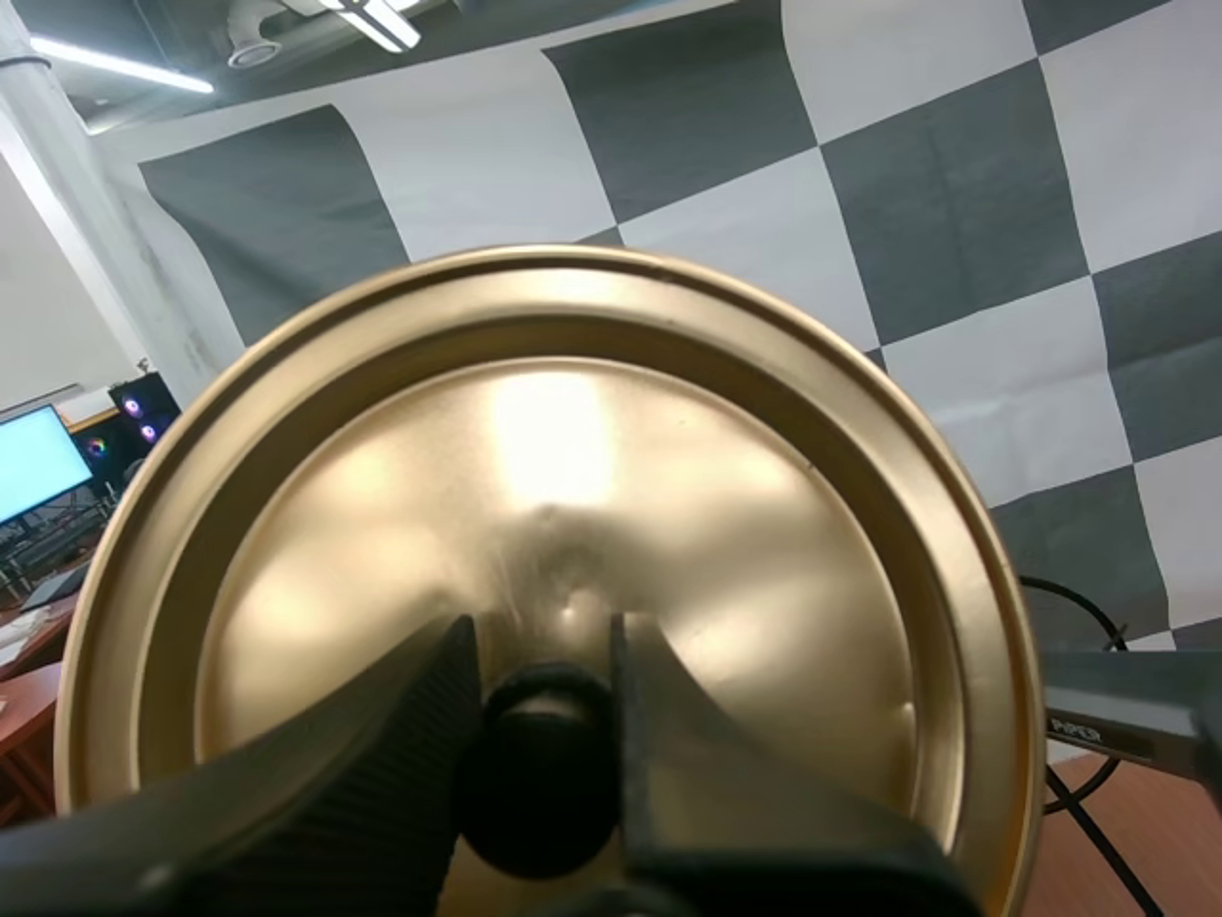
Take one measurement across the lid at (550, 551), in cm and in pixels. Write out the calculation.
Actual span: about 17.3 cm
Opposite edges: (123, 503), (1021, 605)
Span in the image = sqrt((1021 - 123)^2 + (605 - 503)^2) = 904 px
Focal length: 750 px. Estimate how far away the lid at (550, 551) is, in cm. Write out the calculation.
Depth = focal length * actual span / span in the image = 750 * 17.3 / 904 = 14.4 cm
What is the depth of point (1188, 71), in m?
0.507
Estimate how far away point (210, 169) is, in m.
0.557
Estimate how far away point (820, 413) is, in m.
0.146
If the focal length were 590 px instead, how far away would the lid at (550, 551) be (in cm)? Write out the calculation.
Depth = focal length * actual span / span in the image = 590 * 17.3 / 904 = 11.3 cm
